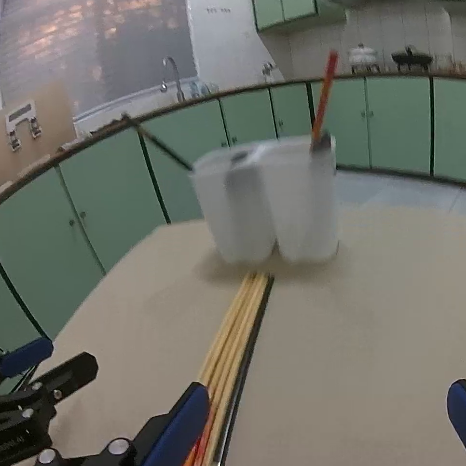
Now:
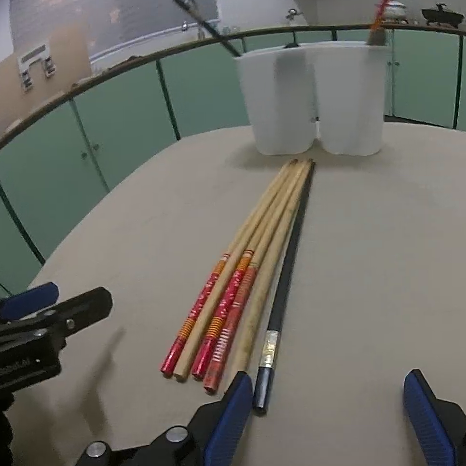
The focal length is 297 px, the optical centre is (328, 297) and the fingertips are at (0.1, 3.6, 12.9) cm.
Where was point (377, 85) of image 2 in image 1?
[324, 192]
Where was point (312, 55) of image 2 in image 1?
[260, 170]
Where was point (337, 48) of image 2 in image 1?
[282, 164]
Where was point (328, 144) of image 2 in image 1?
[285, 251]
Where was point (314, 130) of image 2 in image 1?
[273, 235]
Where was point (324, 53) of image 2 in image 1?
[271, 168]
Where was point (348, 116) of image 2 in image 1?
[300, 226]
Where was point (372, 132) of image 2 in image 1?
[325, 238]
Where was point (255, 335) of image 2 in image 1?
out of view
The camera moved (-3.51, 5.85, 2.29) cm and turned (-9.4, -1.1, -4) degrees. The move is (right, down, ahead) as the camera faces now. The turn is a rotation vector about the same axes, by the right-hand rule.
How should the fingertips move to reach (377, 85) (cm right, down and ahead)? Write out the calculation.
In image 1: (324, 192)
Lens distortion: too large to triangulate
Depth by eye ≈ 22.0 cm
Right of the camera ≈ 4.6 cm
Down from the camera ≈ -19.7 cm
Offset = (right, down, depth) − fingertips = (4.6, -19.7, 22.0) − (0.1, 3.6, 12.9) = (4.5, -23.3, 9.1) cm
If I closed now, would that point be between the fingertips? no
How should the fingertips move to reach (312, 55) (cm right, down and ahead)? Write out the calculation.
In image 1: (260, 170)
Lens distortion: too large to triangulate
Depth by eye ≈ 19.9 cm
Right of the camera ≈ -1.4 cm
Down from the camera ≈ -21.7 cm
Offset = (right, down, depth) − fingertips = (-1.4, -21.7, 19.9) − (0.1, 3.6, 12.9) = (-1.5, -25.3, 7.0) cm
If I closed now, would that point be between the fingertips? no
